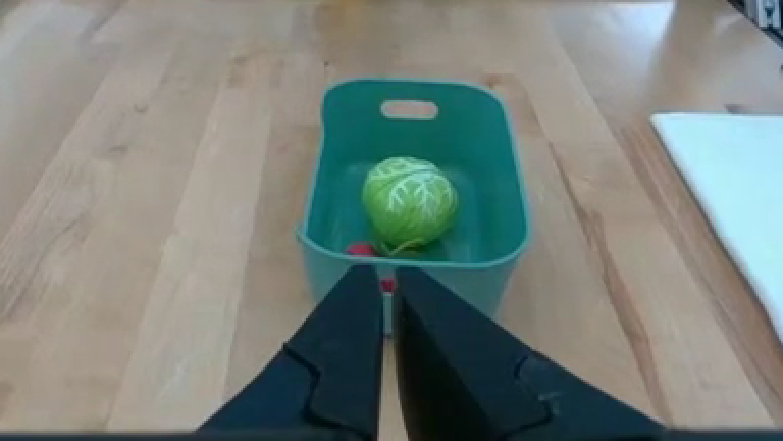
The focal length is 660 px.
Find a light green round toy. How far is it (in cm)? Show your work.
Location: (408, 197)
Opposite edges: (393, 159), (428, 244)
Size in the image = √((428 - 393)² + (244 - 159)²) = 92 px
Real size ≈ 4.7 cm
Distance = focal length · real size / size in the image = 660 · 4.7 / 92 = 33.7 cm
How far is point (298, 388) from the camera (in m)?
0.065
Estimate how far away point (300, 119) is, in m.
0.461
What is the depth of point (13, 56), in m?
0.544
